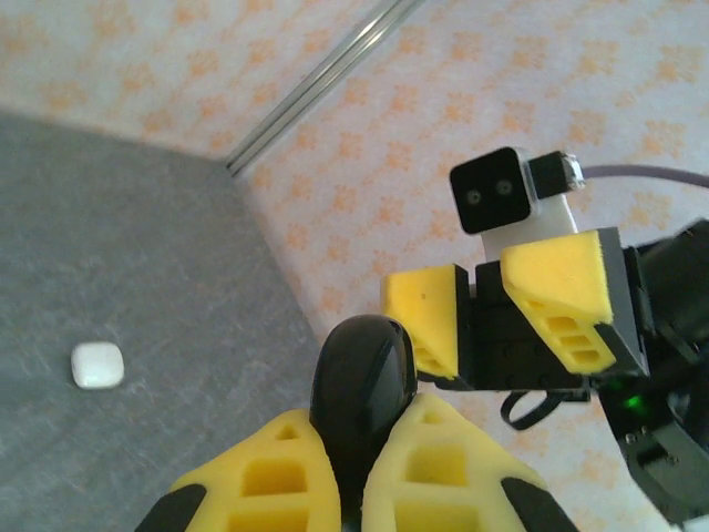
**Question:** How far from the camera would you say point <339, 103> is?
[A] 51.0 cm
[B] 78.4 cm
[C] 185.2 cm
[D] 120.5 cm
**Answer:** B

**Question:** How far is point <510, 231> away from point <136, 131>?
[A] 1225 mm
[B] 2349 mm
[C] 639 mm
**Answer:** C

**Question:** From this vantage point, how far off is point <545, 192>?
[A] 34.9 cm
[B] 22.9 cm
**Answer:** B

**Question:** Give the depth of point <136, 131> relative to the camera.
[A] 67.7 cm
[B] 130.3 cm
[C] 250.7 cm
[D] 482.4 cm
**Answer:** A

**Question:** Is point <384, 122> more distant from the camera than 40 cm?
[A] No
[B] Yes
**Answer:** B

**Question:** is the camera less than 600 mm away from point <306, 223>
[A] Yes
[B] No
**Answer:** B

